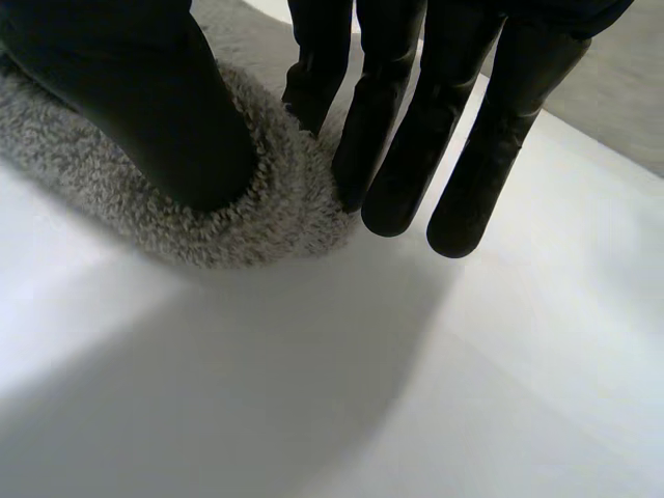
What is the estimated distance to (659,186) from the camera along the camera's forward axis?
1.485 feet

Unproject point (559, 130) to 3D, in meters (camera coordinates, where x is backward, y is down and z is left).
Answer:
(-0.492, -0.140, -0.281)

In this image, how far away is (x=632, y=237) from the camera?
0.282 m

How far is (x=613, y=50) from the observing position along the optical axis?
51.0cm

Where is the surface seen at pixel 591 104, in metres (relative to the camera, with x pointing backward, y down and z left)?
(-0.542, -0.189, -0.353)

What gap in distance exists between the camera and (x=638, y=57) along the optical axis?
19.68 inches

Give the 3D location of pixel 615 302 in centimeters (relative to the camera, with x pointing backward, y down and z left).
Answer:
(-20.0, 2.8, -14.2)

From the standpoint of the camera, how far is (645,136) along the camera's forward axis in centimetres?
52.3

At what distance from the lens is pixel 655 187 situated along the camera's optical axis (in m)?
0.438

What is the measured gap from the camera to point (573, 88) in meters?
0.547

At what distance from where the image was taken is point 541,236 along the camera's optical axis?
0.227 metres

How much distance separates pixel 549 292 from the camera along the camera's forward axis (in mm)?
185

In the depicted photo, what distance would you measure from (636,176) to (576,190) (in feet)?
0.659
